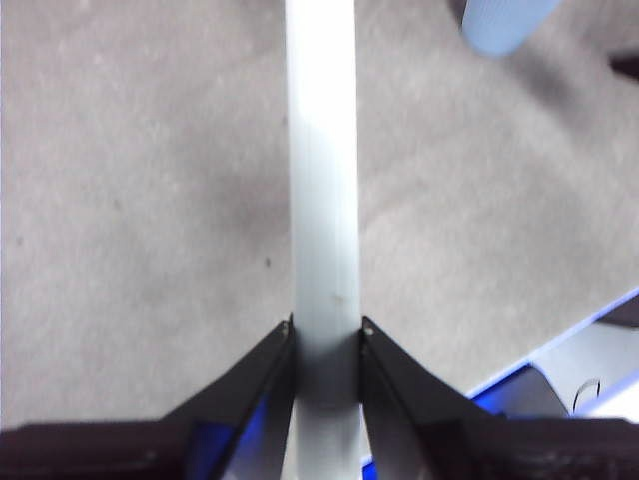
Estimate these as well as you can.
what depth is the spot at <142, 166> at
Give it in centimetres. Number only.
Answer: 35.9
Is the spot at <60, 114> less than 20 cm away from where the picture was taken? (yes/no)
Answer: No
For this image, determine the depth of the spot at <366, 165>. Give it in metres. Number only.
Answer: 0.368
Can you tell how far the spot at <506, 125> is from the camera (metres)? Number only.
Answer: 0.384
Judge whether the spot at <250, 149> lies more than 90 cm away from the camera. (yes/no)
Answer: No
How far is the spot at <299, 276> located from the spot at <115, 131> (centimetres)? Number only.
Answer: 31.5
